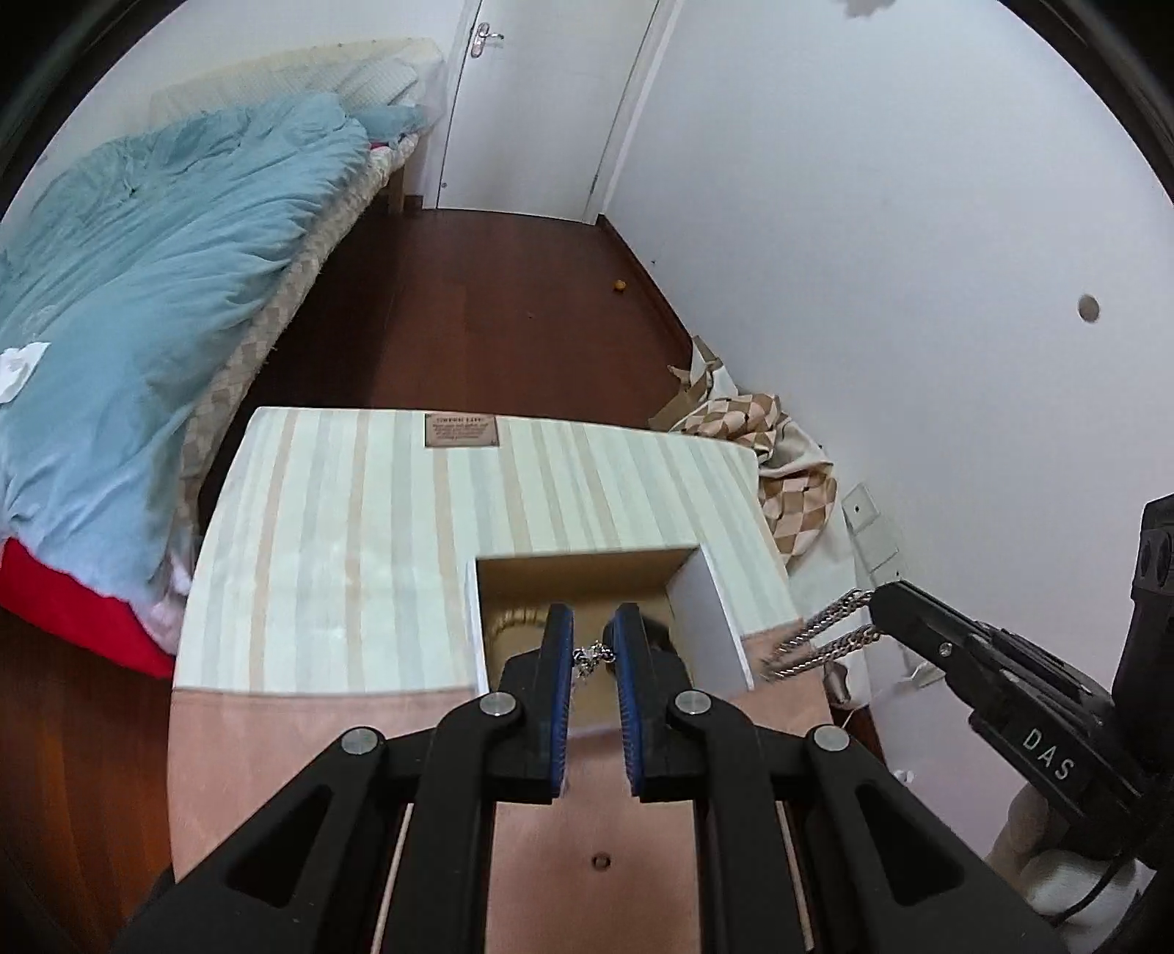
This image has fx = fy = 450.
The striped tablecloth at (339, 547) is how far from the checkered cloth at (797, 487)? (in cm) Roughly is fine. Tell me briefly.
Somewhere around 82 cm.
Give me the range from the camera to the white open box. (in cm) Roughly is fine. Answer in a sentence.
I'd say 37 cm.
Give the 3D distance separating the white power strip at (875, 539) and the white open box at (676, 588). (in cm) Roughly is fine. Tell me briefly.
Estimated: 67 cm.
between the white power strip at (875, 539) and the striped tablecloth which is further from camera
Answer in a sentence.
The white power strip is farther.
